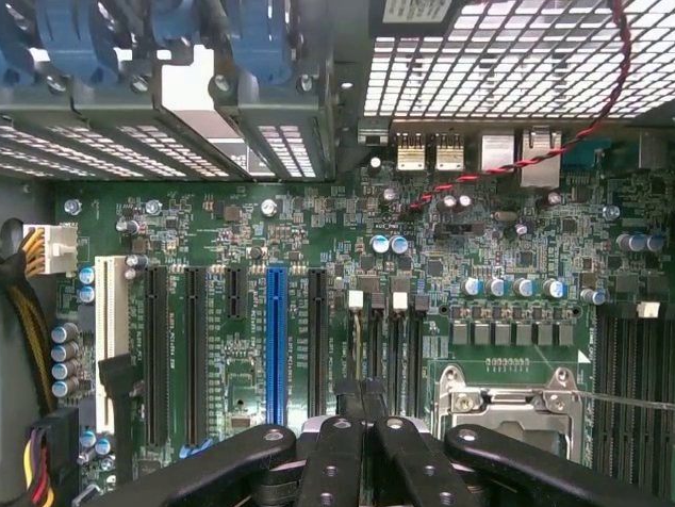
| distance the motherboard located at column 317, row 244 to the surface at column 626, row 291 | 0.15 m. |
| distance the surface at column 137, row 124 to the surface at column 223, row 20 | 0.04 m. |
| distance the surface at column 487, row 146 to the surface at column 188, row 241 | 0.15 m. |
